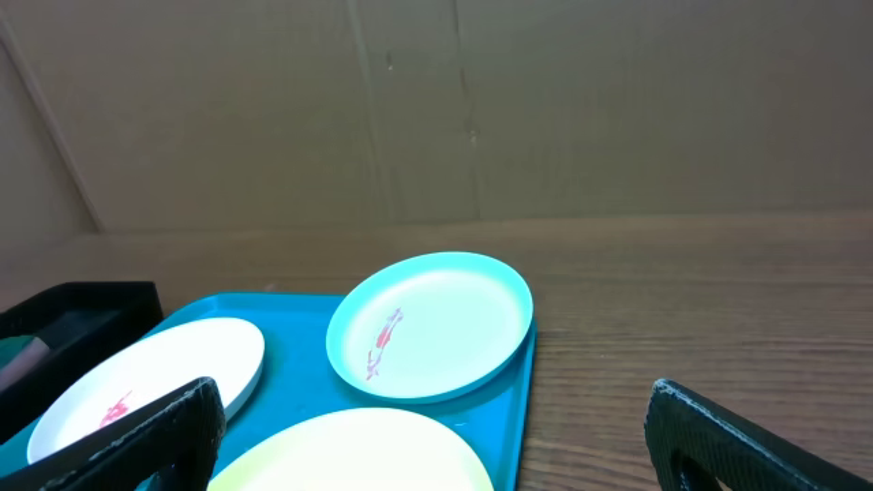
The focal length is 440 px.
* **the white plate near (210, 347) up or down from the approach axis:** down
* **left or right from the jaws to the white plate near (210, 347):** left
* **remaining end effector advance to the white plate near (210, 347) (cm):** 29
